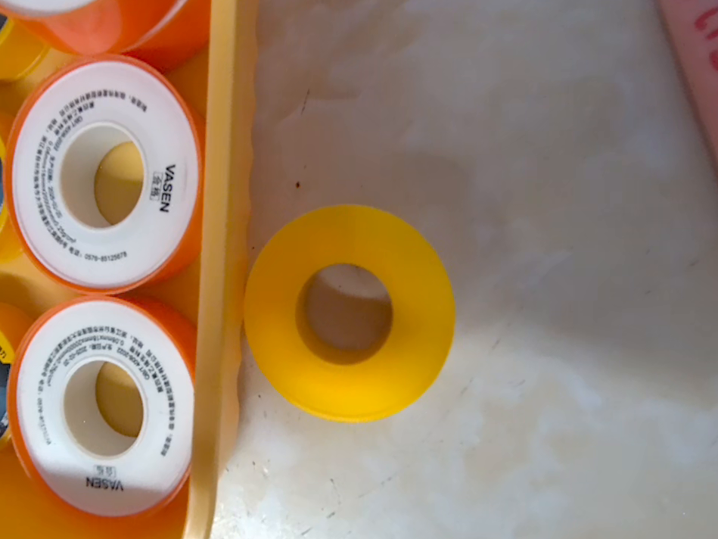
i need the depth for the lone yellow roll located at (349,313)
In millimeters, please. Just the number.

174

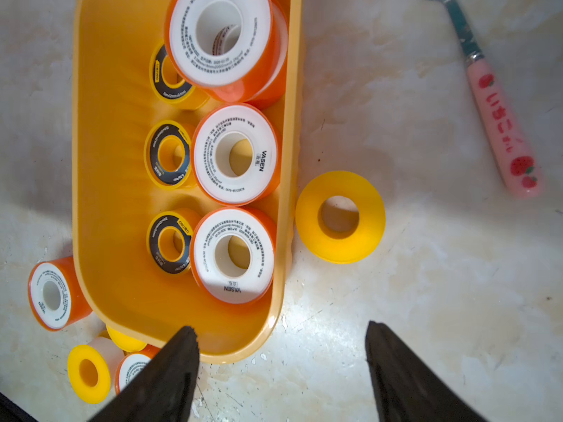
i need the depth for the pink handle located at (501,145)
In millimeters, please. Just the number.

140

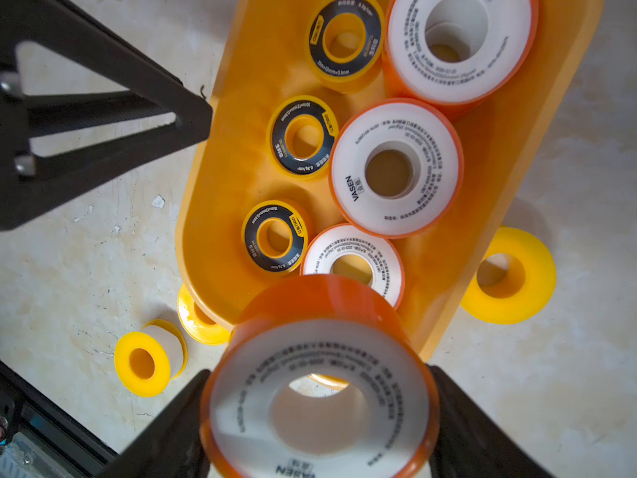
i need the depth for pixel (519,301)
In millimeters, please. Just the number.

169

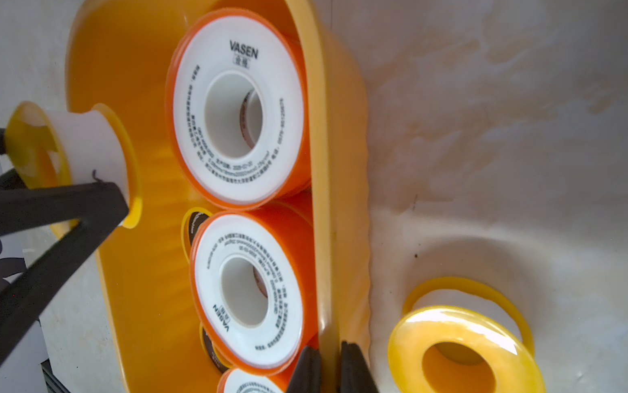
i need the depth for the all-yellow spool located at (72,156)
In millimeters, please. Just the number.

119

